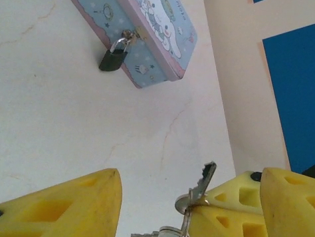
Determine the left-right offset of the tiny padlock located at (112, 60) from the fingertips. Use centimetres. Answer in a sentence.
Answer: The arm's lateral step to align the jaws with the tiny padlock located at (112, 60) is 10 centimetres to the left.
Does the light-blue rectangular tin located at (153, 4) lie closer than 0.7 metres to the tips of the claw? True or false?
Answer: true
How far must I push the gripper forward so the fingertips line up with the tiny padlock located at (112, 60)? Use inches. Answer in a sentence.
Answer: The remaining forward travel before the fingers are even with the tiny padlock located at (112, 60) is 10 inches.
